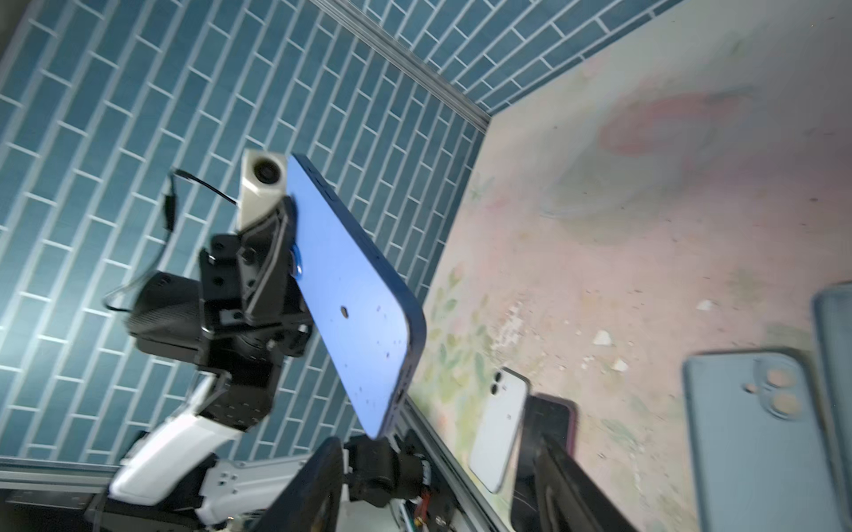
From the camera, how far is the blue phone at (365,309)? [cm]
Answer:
Close to 11.1 cm.
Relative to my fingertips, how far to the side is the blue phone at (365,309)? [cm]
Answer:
Roughly 2.3 cm to the left.
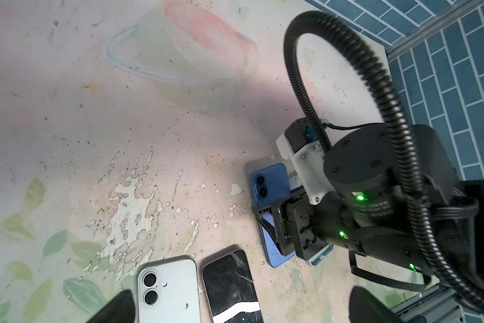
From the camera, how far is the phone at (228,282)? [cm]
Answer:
Close to 30.6 cm.
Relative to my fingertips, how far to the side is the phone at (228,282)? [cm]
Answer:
Roughly 1.4 cm to the left.
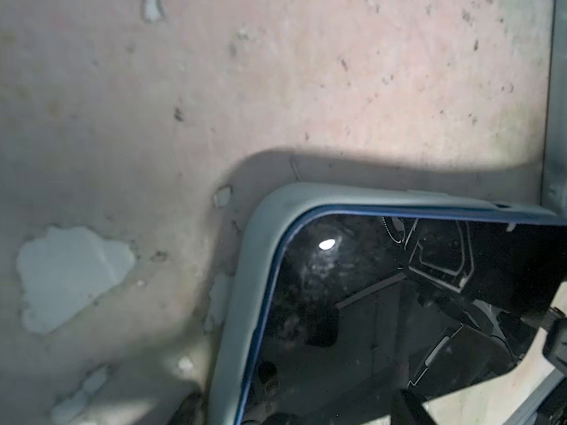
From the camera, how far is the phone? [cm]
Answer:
Close to 9.9 cm.
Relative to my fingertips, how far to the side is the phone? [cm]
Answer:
Roughly 2.7 cm to the right.
